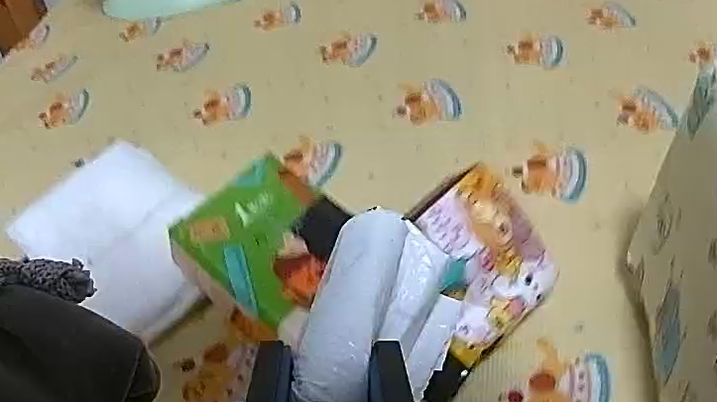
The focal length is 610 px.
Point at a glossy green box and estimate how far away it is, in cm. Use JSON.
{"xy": [238, 245], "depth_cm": 20.8}
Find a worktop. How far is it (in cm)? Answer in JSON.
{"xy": [431, 42], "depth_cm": 36.8}
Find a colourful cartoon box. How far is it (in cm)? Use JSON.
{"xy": [496, 250], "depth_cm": 19.6}
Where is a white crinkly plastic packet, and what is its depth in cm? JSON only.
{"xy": [357, 309], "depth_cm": 12.2}
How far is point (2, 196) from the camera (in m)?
0.316
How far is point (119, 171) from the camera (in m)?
0.256
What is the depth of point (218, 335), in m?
0.226
